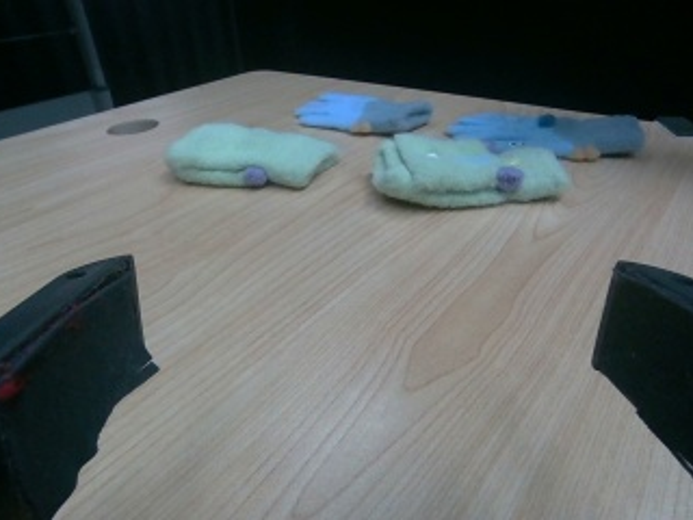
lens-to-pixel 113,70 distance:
1516 mm
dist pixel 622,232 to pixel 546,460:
159 mm
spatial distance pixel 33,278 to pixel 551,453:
248 mm
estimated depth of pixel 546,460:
146 mm
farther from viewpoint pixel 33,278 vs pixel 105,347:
pixel 33,278
